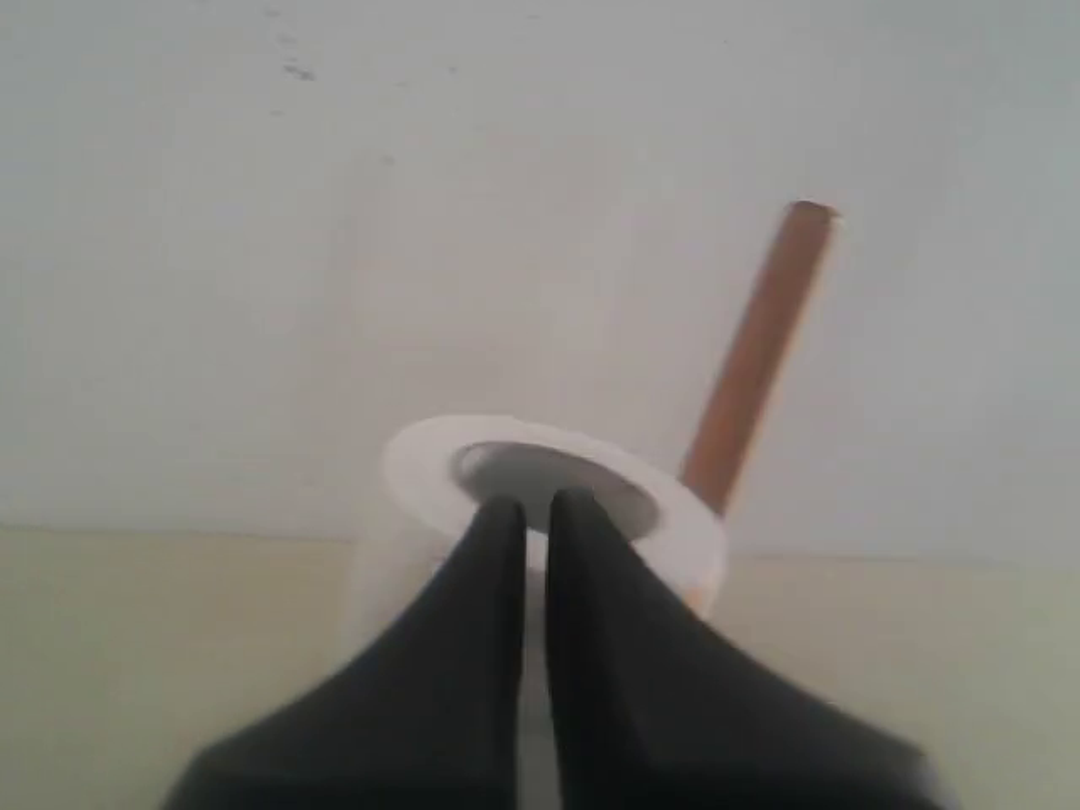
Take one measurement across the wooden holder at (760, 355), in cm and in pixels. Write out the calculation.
Physical size ≈ 2.3 cm
Edges: (731, 344), (782, 364)
Size in pixels = sqrt((782 - 731)^2 + (364 - 344)^2) = 55 px
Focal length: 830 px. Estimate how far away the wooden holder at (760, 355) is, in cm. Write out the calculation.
Distance = focal length * physical size / size in pixels = 830 * 2.3 / 55 = 34.7 cm
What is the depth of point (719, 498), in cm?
34.2
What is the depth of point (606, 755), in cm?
6.1
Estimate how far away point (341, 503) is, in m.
0.609
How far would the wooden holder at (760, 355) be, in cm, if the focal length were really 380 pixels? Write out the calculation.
Distance = focal length * physical size / size in pixels = 380 * 2.3 / 55 = 15.9 cm
